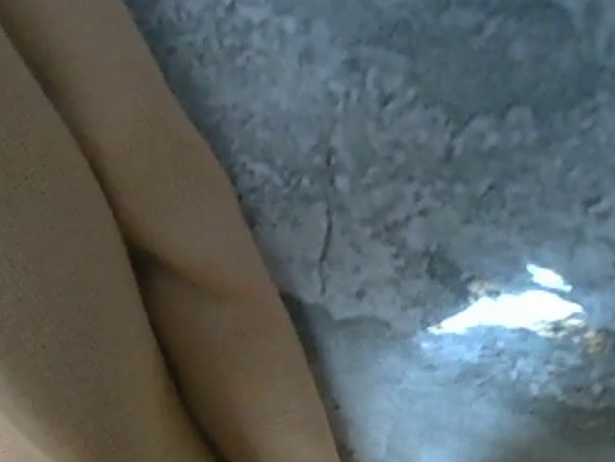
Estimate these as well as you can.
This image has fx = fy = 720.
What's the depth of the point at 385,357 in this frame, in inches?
about 3.0 in
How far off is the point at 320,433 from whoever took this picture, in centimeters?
about 8.1 cm
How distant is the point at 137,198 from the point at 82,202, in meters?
about 0.005 m
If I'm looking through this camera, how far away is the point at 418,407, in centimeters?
about 7.8 cm
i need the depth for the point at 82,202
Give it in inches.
about 2.7 in
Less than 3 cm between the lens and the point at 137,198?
no
